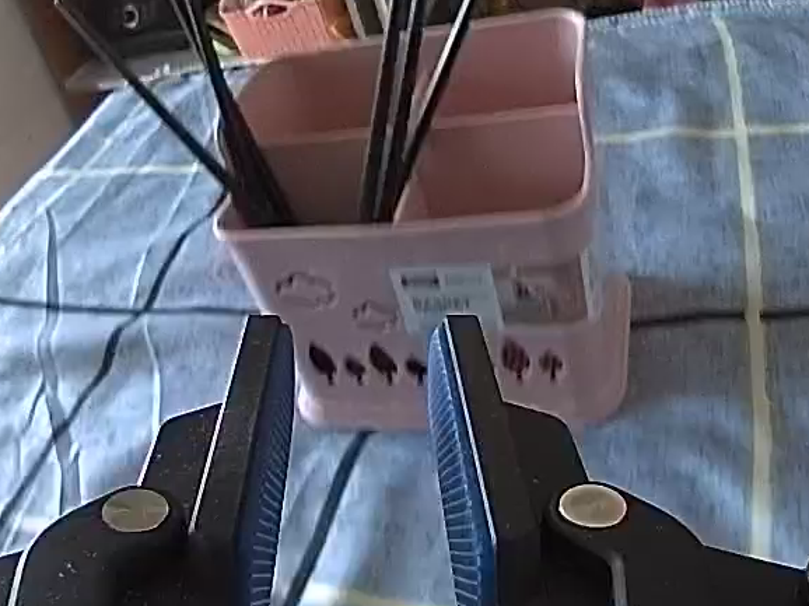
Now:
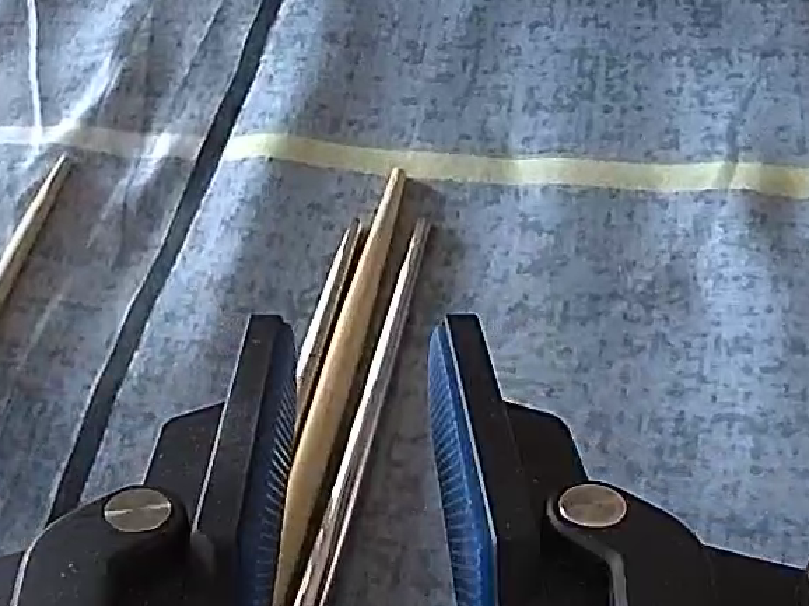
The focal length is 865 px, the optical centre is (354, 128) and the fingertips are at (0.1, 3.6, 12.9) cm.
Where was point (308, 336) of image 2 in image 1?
out of view
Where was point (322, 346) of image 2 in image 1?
out of view
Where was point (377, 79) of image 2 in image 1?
[404, 556]
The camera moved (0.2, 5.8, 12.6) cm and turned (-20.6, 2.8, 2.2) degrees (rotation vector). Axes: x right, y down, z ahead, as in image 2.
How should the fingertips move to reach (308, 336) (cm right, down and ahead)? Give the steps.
Same point in image 1: out of view, so can't triangulate
Estimated depth ≈ 17.0 cm
Right of the camera = (x - centre x) * depth / focal length = (308 - 354) * 17.0 / 865 = -0.9 cm
Down from the camera = (y - centre y) * depth / focal length = (336 - 128) * 17.0 / 865 = 4.1 cm
From the fingertips = (right, down, depth) - fingertips = (-0.9, 4.1, 17.0) - (0.1, 3.6, 12.9) = (-1.0, 0.5, 4.1) cm
Between the fingers? no
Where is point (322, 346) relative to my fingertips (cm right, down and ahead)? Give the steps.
Same point in image 1: out of view, so can't triangulate
Estimated depth ≈ 16.8 cm
Right of the camera = (x - centre x) * depth / focal length = (322 - 354) * 16.8 / 865 = -0.6 cm
Down from the camera = (y - centre y) * depth / focal length = (346 - 128) * 16.8 / 865 = 4.2 cm
From the fingertips = (right, down, depth) - fingertips = (-0.6, 4.2, 16.8) - (0.1, 3.6, 12.9) = (-0.7, 0.6, 3.9) cm
Between the fingers? no
